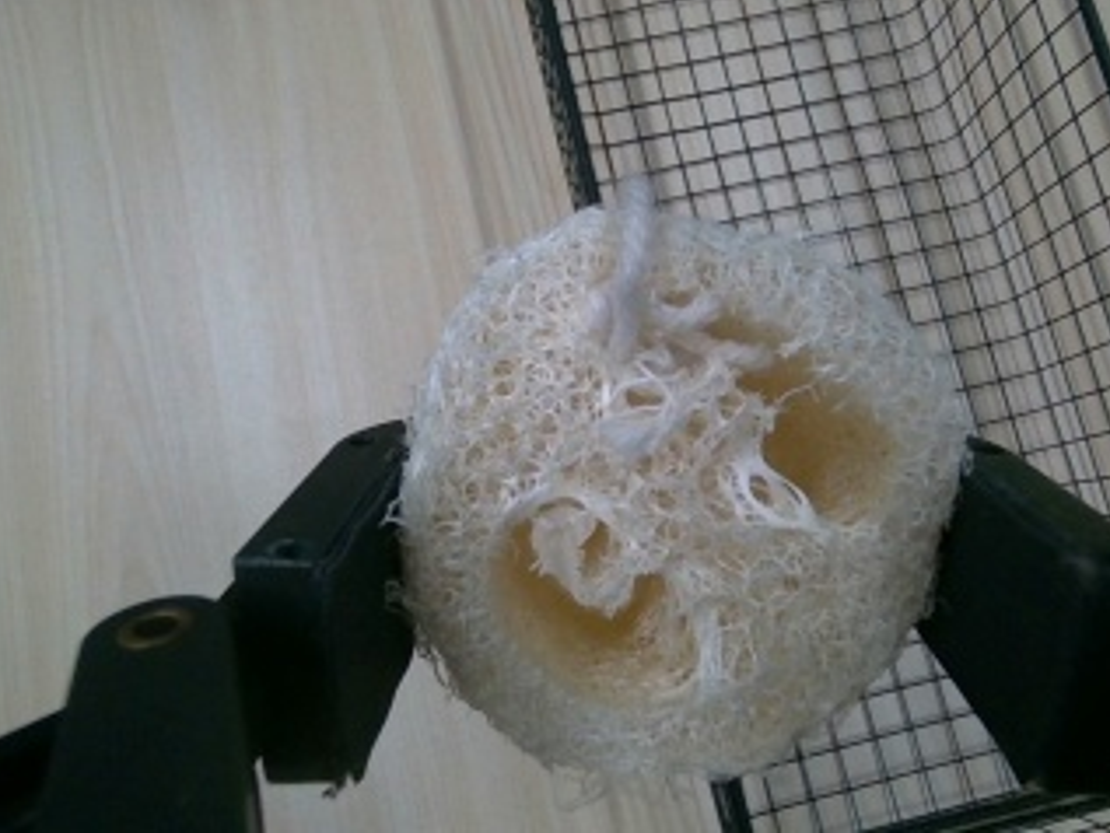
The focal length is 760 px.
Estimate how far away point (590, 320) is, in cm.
6.7
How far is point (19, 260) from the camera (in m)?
0.27
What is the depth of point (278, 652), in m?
0.07
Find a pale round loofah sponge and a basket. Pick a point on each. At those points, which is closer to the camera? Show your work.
Pale round loofah sponge: pixel (688, 428), depth ≈ 6.8 cm
Basket: pixel (901, 124), depth ≈ 28.2 cm
Depths: 6.8 < 28.2
Closer: pale round loofah sponge
